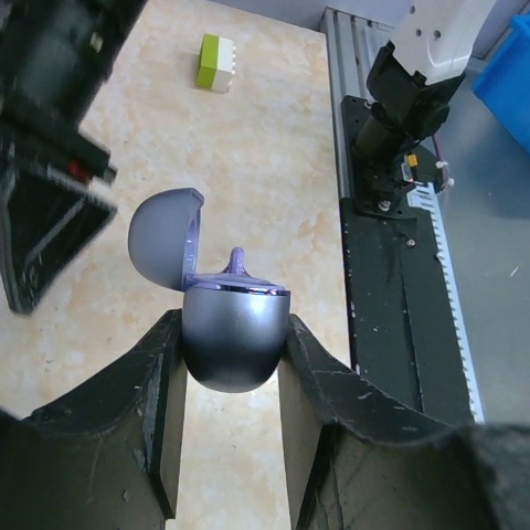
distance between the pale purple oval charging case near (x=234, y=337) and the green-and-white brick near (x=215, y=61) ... 53.2 cm
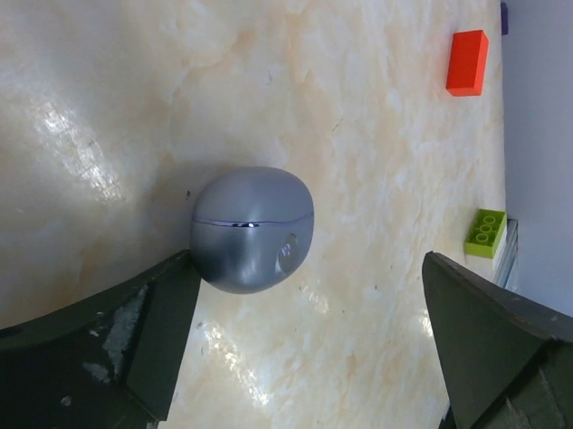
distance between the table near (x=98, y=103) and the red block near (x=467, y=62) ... 31.6 cm
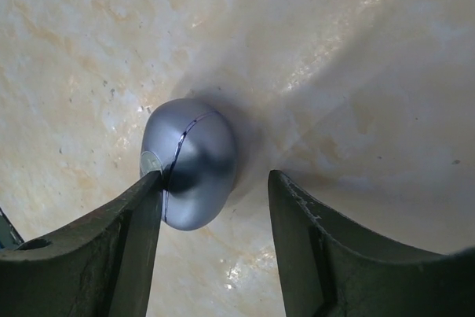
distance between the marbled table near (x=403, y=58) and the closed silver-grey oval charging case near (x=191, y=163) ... 8.7 cm
